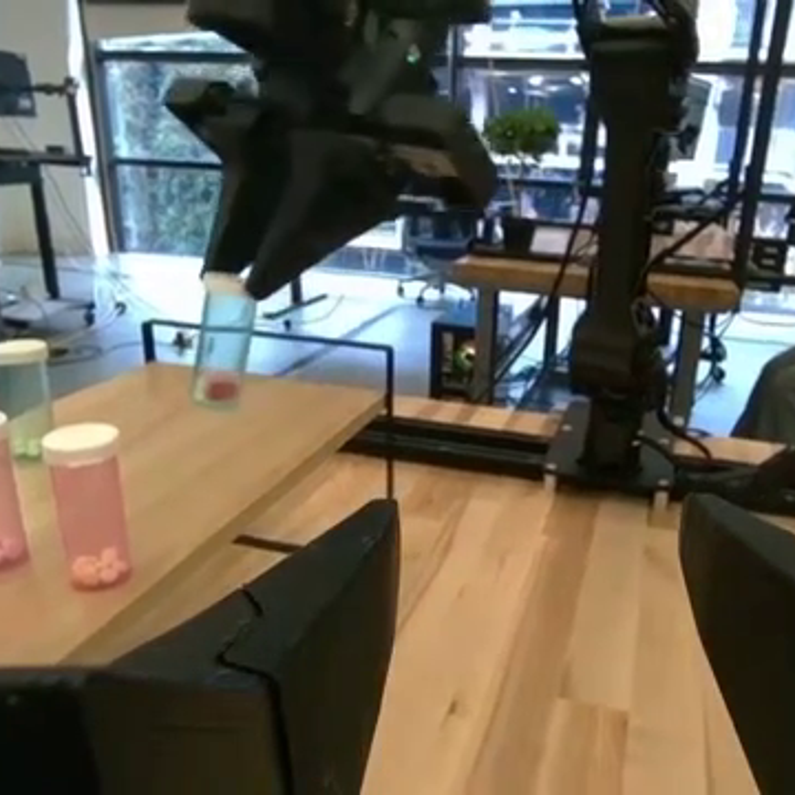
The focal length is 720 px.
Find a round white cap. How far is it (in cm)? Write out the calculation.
Position in the image: (80, 444)
Edges: (43, 444), (115, 444)
Size in the image = 115 - 43 = 72 px
Physical size ~ 2.5 cm
Distance from the camera = focal length * physical size / size in the image = 720 * 2.5 / 72 = 25.0 cm
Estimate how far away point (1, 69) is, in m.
3.520
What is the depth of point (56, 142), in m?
3.867
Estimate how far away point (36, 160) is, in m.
3.648
